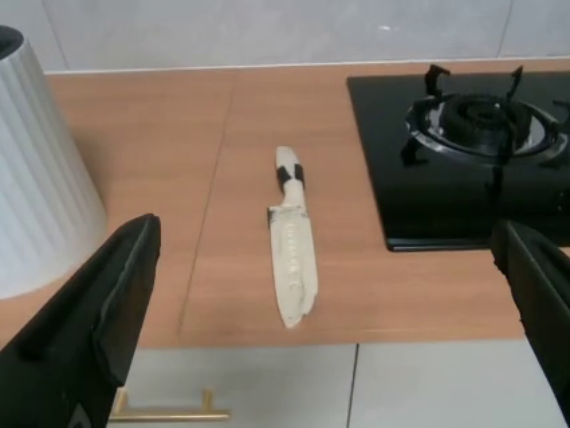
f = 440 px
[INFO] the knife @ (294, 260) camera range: 42.1 cm
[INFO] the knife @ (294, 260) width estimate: 4.0 cm
